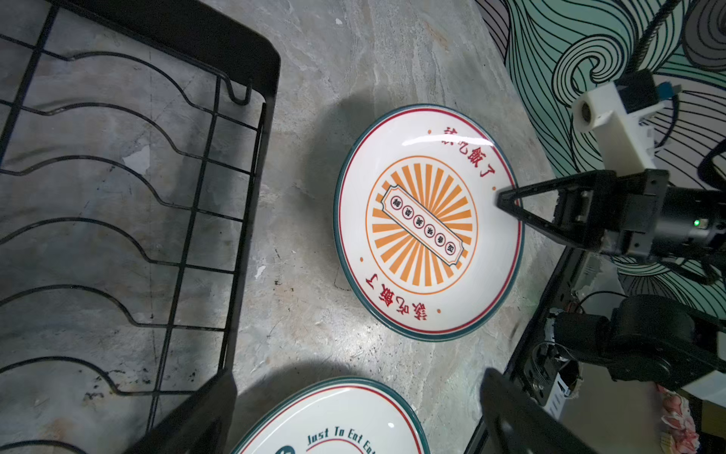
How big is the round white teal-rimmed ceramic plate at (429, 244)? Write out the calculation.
Real size ≈ 19.3 cm
Opposite edges: (408, 106), (446, 339)
Size in pixels = √((446 - 408)² + (339 - 106)²) = 236 px
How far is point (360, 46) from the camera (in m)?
0.299
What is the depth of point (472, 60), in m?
0.407
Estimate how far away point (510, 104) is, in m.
0.441
